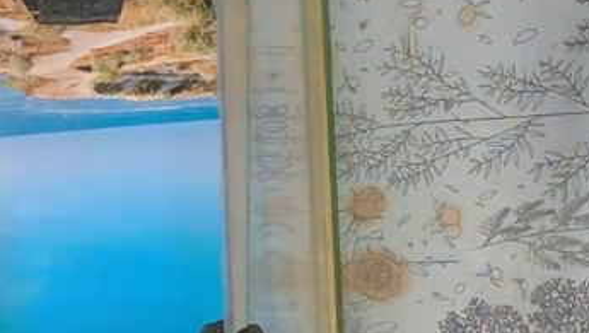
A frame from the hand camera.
**The point at <46, 297> — depth? [millimeters]**
521 millimetres.

**What depth does the camera see the point at <557, 106> at? [millimeters]**
353 millimetres.

**Tell me how much more distant the point at <183, 4> is than the point at <581, 135>. [millimeters]**
88 millimetres.

**What depth would a depth sensor at the camera report for the point at <407, 173>? [millimeters]**
390 millimetres.

**What's the range from the camera to the point at <62, 274>? [millimeters]**
511 millimetres.

**please estimate depth for the point at <472, 195>
[millimeters]**
375 millimetres.

